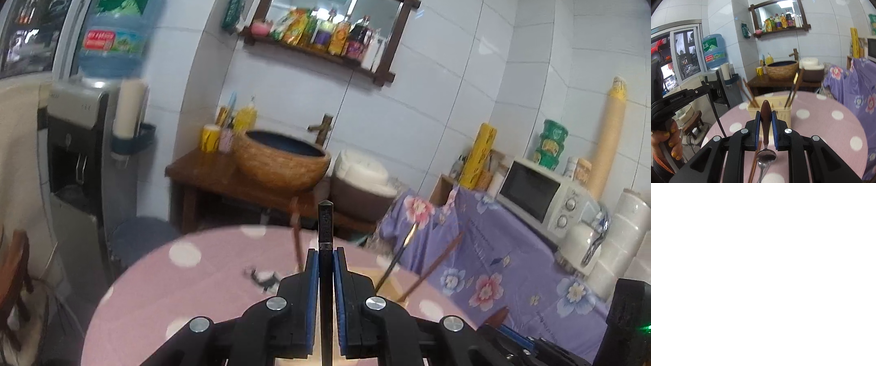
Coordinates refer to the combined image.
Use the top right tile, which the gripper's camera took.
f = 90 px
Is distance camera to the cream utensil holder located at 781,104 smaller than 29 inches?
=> yes
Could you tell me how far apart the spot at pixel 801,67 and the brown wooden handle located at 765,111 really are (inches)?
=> approximately 27.4 inches
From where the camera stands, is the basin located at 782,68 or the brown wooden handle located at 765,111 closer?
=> the brown wooden handle
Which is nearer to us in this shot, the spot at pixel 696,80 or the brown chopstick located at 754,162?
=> the brown chopstick located at 754,162
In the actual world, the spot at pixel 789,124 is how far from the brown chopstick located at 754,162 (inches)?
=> approximately 7.1 inches
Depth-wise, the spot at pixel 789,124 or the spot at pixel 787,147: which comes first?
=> the spot at pixel 787,147
